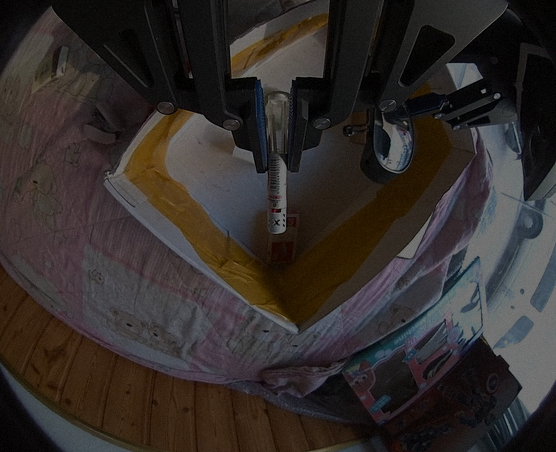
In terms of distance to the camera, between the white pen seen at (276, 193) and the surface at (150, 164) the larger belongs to the surface at (150, 164).
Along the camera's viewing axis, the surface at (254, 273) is 23 cm out.
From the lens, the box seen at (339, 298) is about 20 cm away.
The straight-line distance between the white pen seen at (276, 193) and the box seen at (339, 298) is 14 cm.
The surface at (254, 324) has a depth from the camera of 34 cm.
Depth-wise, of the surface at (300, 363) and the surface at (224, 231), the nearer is the surface at (224, 231).
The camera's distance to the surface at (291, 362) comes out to 41 cm.
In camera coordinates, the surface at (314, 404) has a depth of 42 cm.
